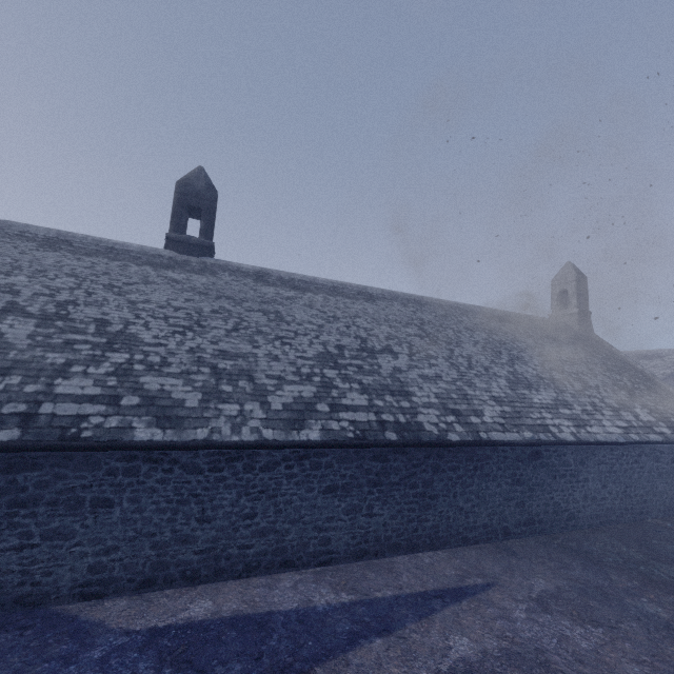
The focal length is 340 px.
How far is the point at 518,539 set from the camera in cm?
1010

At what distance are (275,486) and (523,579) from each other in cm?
625

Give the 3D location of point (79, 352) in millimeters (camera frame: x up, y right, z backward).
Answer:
(-364, -6142, -8039)

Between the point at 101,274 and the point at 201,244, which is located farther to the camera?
the point at 201,244

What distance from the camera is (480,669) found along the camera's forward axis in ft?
17.3

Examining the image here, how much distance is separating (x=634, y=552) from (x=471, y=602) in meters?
6.52

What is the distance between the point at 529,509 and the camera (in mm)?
10477

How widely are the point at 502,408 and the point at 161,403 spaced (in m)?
10.5

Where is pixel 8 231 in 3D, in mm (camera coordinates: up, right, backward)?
(3570, -11065, -11367)

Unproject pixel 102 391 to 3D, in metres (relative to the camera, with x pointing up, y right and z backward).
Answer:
(-1.18, -5.11, -7.36)

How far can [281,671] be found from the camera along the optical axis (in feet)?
16.5

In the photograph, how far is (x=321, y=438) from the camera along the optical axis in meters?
8.12

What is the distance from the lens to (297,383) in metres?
9.47

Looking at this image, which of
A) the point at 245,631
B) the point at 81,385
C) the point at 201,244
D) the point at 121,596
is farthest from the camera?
the point at 201,244

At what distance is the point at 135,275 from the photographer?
38.2 feet

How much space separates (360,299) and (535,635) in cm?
1213

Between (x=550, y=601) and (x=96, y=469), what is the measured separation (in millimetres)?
9686

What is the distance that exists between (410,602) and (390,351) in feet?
24.4

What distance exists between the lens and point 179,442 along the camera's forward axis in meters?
6.91

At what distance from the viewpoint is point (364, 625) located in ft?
20.0

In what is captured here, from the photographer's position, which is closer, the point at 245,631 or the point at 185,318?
the point at 245,631

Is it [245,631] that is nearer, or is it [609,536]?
[245,631]

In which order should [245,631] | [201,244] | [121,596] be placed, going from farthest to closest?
[201,244] > [121,596] > [245,631]
